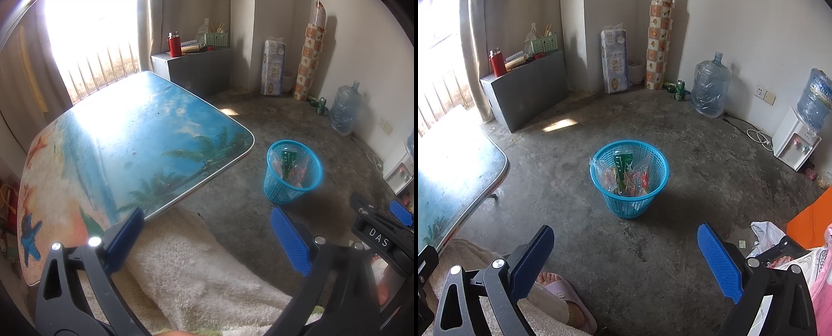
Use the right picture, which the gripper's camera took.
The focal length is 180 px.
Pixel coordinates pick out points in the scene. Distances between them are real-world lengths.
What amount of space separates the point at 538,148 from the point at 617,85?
759 mm

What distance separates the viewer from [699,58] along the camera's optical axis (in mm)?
1136

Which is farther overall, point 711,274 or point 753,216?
point 753,216

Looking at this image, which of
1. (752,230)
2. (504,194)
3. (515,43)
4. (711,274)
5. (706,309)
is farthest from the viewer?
(515,43)

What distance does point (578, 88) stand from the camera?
1.348 m

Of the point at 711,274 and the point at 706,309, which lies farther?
the point at 711,274

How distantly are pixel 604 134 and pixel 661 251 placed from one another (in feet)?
2.236

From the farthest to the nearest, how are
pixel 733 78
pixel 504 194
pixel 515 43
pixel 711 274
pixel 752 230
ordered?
pixel 733 78
pixel 515 43
pixel 504 194
pixel 752 230
pixel 711 274

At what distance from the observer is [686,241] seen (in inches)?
23.74

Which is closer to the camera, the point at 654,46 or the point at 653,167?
the point at 653,167

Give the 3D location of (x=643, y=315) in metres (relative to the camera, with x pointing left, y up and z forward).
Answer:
(-0.062, -0.474, 0.432)

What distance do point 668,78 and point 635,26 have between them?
570 mm

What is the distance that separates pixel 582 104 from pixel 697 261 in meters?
1.179

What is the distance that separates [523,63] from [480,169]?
1.017m

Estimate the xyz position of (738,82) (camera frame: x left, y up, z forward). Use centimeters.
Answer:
(-85.7, 65.9, 104.8)

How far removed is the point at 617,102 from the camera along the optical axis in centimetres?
123.5

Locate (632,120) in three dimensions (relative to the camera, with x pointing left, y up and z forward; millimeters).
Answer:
(-50, 295, 1087)

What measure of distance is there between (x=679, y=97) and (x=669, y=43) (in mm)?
451

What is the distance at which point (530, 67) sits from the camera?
88.4 centimetres

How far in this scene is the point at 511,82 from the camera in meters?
0.832

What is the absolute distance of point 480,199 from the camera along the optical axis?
0.191 metres

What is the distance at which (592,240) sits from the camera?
0.608m

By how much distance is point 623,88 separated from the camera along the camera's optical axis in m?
1.308
